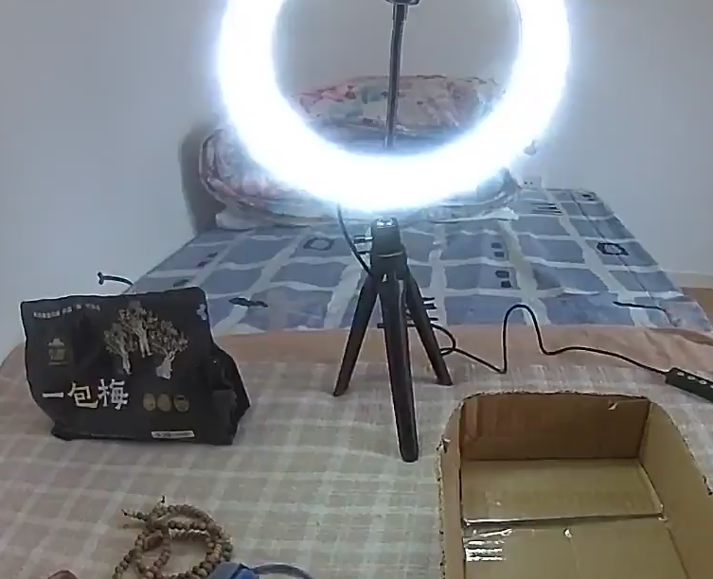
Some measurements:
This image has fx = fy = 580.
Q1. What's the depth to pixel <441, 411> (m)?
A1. It's roughly 0.552 m from the lens.

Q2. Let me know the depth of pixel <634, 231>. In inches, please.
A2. I'd estimate 66.5 in.

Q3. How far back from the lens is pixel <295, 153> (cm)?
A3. 45.1 cm or so.

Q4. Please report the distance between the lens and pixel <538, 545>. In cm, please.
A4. Estimated at 36.0 cm.

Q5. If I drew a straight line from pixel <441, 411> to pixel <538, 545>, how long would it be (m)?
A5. My estimate is 0.205 m.

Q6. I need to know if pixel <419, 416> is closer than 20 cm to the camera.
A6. no

